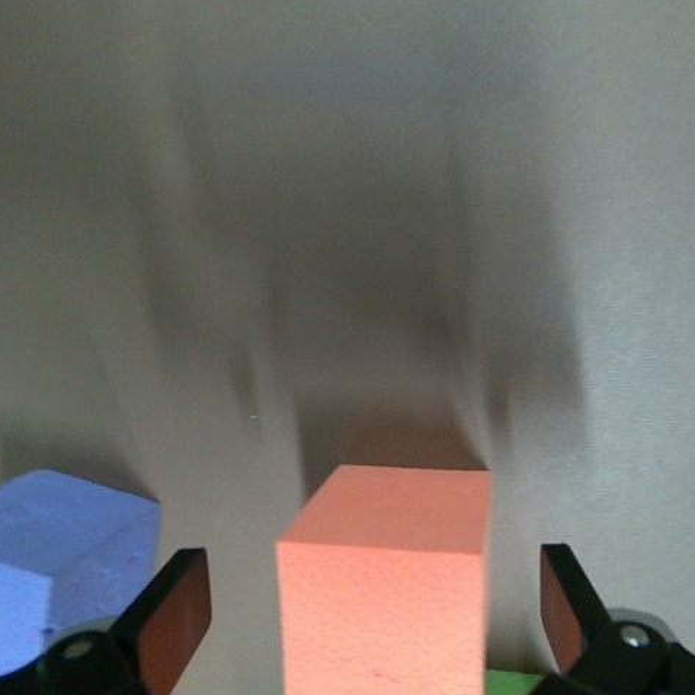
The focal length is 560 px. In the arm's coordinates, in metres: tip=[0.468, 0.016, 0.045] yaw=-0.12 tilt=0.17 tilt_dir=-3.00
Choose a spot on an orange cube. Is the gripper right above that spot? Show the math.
Orange cube: pixel (380, 592)
Spot straight below the gripper: (376, 553)
Error right in the image ~ 0.002 m
Error up in the image ~ -0.009 m
Image right, in the arm's axes = (cos(yaw), sin(yaw)) = (cos(-0.12), sin(-0.12)) = (0.993, -0.120)
Image up, in the arm's axes = (-sin(yaw), cos(yaw)) = (0.120, 0.993)
Move = error right * image right + error up * image up = 0.002 * (0.993, -0.120) + (-0.009) * (0.120, 0.993) = (0.001, -0.009) m
Target = tip + move = (0.468, 0.016) + (0.001, -0.009) = (0.469, 0.007) m
Distance to move = sqrt(0.001**2 + (-0.009)**2) = 0.009 m
Lined up (within 0.02 m)? 0.009 < 0.02, so yes
